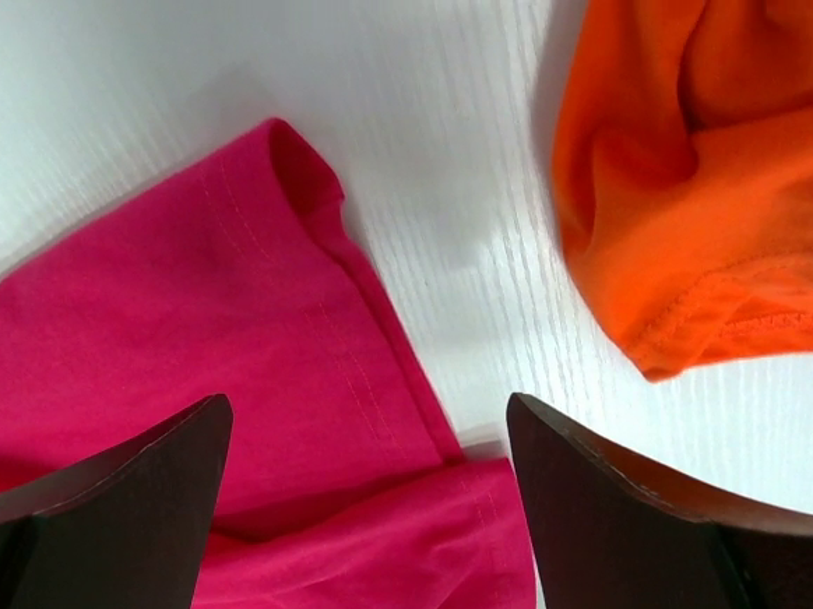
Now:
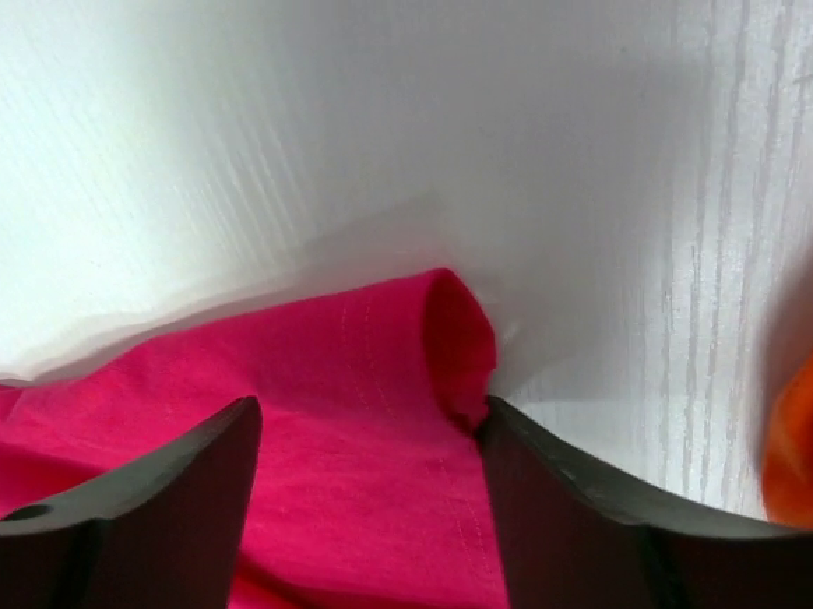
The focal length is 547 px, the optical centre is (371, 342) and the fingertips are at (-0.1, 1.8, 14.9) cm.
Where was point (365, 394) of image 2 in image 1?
[234, 242]
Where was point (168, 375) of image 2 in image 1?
[42, 294]
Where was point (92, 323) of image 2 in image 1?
out of view
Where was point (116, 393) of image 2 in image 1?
out of view
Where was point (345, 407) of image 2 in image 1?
[220, 264]
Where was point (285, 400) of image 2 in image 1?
[165, 281]
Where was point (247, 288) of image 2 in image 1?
[107, 190]
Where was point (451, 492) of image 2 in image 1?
[337, 344]
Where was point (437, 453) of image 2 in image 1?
[315, 294]
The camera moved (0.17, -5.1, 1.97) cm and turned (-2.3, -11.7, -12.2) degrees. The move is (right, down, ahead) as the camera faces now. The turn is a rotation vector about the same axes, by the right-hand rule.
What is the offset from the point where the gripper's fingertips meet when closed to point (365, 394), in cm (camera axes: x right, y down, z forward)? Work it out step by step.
In image 1: (234, 242)
Lens distortion: small
With the camera's turn undone = (234, 242) rotated by (2.3, 11.7, 12.2) degrees = (373, 207)
Disparity in y = 207 - 394 = -187 px
Pixels from centre = 207 - 342 = -135 px
Depth = (focal length * move down - pixels from centre * move ahead) / disparity = (547 * (-5.1) - (-135) * 1.97) / (-187) = (-2789.7 - (-265.95)) / (-187) = -2523.75 / (-187) = 13.5 cm
Right of the camera = (x - centre x) * depth / focal length = (365 - 371) * 13.5 / 547 = -0.1 cm
Down from the camera = (y - centre y) * depth / focal length = (394 - 342) * 13.5 / 547 = 1.3 cm
From the fingertips = (right, down, depth) - fingertips = (-0.1, 1.3, 13.5) - (-0.1, 1.8, 14.9) = (0.0, -0.5, -1.4) cm
Between the fingers? maybe
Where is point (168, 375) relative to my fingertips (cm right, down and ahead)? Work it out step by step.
In image 1: (42, 294)
Lens distortion: small
With the camera's turn undone = (42, 294) rotated by (2.3, 11.7, 12.2) degrees = (195, 226)
Disparity in y = 226 - 375 = -149 px
Pixels from centre = 226 - 342 = -116 px
Depth = (focal length * move down - pixels from centre * move ahead) / disparity = (547 * (-5.1) - (-116) * 1.97) / (-149) = (-2789.7 - (-228.52)) / (-149) = -2561.18 / (-149) = 17.2 cm
Right of the camera = (x - centre x) * depth / focal length = (168 - 371) * 17.2 / 547 = -6.4 cm
Down from the camera = (y - centre y) * depth / focal length = (375 - 342) * 17.2 / 547 = 1.0 cm
From the fingertips = (right, down, depth) - fingertips = (-6.4, 1.0, 17.2) - (-0.1, 1.8, 14.9) = (-6.3, -0.8, 2.3) cm
Between the fingers? no
